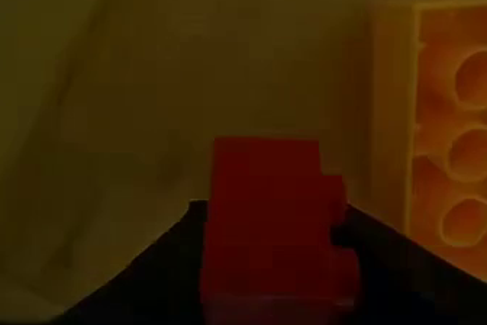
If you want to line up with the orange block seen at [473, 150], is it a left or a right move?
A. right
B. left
A
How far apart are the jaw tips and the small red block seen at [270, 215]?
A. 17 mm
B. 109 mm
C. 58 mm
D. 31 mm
D
